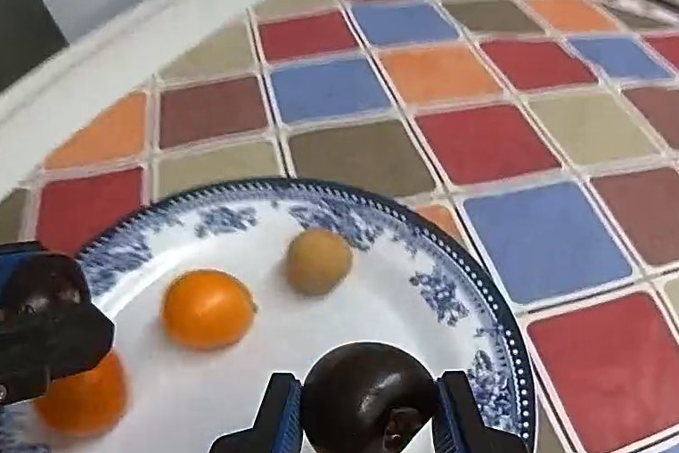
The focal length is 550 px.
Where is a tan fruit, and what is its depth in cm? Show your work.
Pixel: (319, 261)
Opposite edges: (291, 286), (340, 237)
Size in the image = √((340 − 291)² + (286 − 237)²) = 69 px
Physical size ≈ 3.0 cm
Depth = focal length × physical size / size in the image = 550 × 3.0 / 69 = 23.9 cm
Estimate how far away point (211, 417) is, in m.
0.20
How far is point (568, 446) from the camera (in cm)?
19.3
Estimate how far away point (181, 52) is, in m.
0.38
